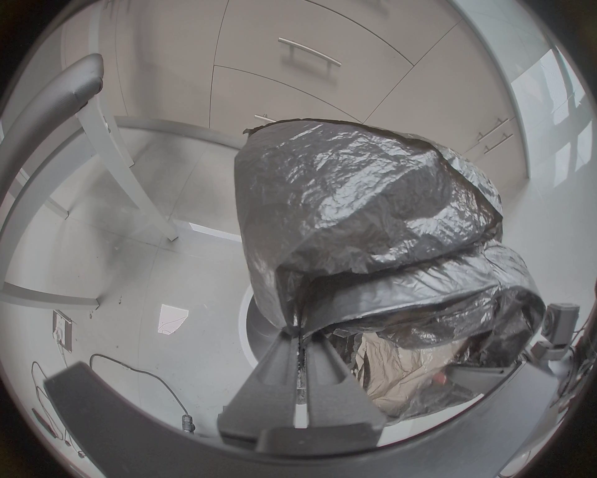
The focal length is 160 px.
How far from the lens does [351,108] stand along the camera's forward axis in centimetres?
36.3

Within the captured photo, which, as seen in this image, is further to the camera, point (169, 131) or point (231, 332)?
point (169, 131)

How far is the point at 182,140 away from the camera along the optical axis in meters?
0.497

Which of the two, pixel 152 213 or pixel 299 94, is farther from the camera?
pixel 299 94

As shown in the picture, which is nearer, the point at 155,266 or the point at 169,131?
the point at 155,266

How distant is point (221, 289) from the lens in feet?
1.367

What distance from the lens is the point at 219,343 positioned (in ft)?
1.193

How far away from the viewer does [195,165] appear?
1.622 ft

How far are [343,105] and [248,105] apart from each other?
10.83 inches

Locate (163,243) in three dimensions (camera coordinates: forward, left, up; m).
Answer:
(0.383, 0.397, -0.011)

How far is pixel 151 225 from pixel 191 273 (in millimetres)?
200

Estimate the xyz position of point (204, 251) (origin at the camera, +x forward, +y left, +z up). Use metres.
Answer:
(0.430, 0.278, -0.033)

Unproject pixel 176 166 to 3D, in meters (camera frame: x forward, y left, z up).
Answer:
(0.464, 0.444, 0.270)

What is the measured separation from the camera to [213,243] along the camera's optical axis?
1.469 ft

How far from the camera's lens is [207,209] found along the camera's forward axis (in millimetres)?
470

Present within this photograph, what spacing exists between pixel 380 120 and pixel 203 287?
0.712 meters

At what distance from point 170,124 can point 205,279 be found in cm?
63.4

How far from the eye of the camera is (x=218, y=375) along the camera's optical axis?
32.8 centimetres

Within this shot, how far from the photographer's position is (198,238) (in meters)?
0.433

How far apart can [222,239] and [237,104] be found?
1.371ft

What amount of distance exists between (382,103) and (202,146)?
2.148ft

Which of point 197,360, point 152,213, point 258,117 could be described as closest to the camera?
point 152,213

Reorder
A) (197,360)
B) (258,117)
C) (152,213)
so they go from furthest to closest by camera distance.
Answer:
(258,117)
(197,360)
(152,213)
